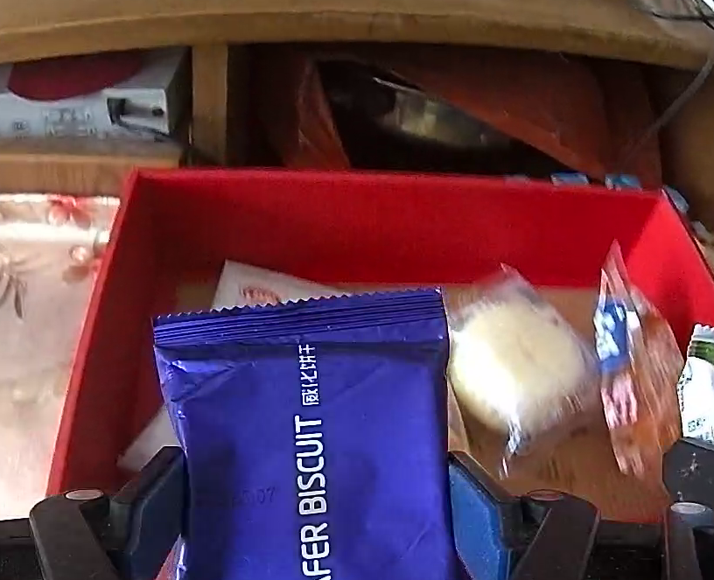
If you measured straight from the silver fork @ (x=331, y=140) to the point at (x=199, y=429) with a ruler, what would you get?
I don't see any silver fork in this image.
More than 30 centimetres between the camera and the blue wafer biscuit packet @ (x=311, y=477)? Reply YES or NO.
NO
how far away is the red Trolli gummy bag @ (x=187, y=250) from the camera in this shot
There isn't a red Trolli gummy bag in this view.
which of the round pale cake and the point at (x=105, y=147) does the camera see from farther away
the point at (x=105, y=147)
